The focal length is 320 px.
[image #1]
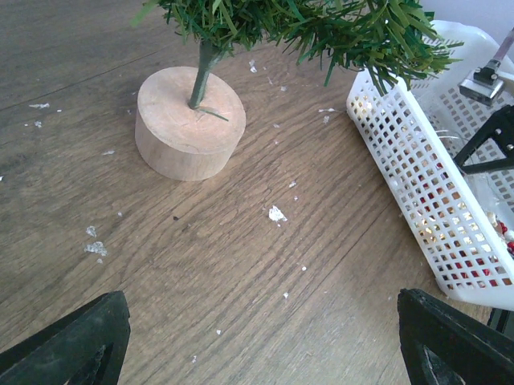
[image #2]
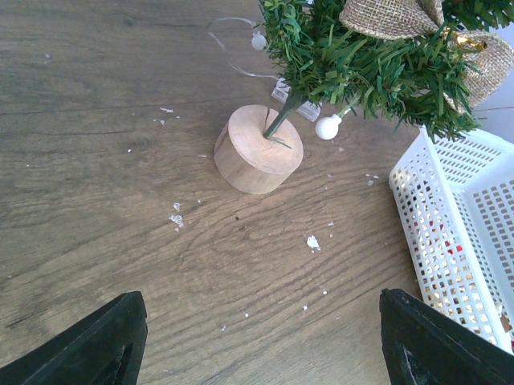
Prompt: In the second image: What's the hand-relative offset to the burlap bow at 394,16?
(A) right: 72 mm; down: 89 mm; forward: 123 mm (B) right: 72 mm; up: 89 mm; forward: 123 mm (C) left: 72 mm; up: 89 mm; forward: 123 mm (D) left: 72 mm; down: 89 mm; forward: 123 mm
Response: B

